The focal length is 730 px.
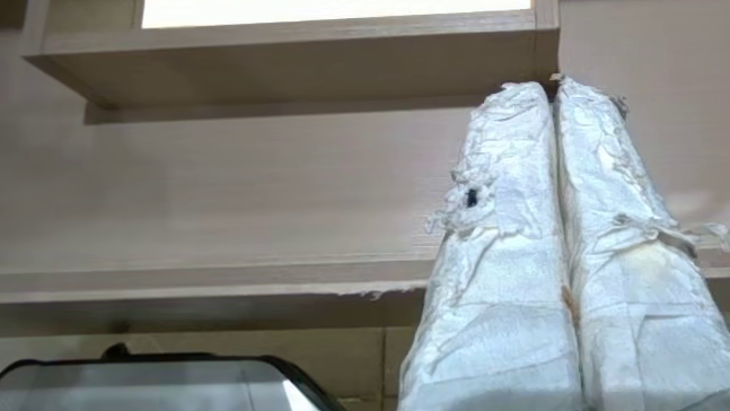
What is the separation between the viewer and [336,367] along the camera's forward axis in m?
0.836

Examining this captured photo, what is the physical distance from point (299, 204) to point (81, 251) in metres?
0.197

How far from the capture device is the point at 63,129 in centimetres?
72.1

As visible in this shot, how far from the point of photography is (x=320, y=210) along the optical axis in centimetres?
65.1

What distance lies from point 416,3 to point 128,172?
0.311 metres

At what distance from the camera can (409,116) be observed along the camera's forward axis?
25.70 inches

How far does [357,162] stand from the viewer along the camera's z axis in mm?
654

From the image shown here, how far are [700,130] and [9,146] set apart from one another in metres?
0.629

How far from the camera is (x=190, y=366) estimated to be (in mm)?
639

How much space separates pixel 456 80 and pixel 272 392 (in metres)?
0.300

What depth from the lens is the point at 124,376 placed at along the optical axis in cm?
64.5

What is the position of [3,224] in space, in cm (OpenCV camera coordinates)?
(-31.7, 1.4, 71.3)

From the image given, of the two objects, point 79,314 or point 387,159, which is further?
point 387,159

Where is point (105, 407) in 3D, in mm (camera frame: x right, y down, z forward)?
(-204, 161, 641)

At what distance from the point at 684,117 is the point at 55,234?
0.566 meters

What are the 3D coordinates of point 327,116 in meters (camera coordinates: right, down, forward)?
(-0.031, -0.080, 0.668)

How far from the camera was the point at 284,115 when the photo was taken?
2.220 ft

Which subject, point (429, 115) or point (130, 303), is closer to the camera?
point (130, 303)

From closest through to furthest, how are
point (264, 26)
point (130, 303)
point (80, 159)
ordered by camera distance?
point (130, 303) → point (264, 26) → point (80, 159)

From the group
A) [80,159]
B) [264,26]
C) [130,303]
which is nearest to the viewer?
[130,303]

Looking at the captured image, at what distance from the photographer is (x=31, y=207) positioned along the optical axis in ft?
2.332

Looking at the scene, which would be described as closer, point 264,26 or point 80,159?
point 264,26

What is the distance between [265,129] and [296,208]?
0.080m
